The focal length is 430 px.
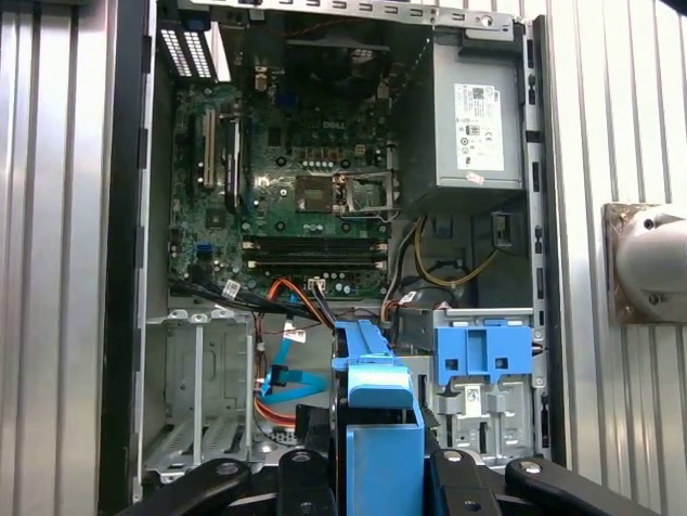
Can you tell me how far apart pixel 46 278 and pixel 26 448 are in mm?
181

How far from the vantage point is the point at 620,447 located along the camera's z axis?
0.540 m

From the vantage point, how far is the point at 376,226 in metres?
0.501

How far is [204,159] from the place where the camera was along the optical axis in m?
0.475

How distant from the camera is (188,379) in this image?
0.469 meters

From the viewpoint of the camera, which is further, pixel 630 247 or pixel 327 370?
pixel 630 247

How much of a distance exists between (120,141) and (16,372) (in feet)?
1.012

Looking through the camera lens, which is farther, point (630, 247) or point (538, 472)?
point (630, 247)

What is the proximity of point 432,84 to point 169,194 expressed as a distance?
293 mm

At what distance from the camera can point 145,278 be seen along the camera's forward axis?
319 mm

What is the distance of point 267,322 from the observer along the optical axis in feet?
1.421

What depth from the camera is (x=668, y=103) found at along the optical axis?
59.5 cm

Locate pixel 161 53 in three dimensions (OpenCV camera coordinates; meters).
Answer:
(-0.181, -0.204, 0.428)

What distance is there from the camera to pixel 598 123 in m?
0.578

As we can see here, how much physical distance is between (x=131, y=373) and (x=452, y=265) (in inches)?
14.19

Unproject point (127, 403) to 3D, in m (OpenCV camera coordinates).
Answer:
(-0.155, 0.105, 0.304)

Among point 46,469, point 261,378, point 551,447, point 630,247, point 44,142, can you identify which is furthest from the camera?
point 630,247
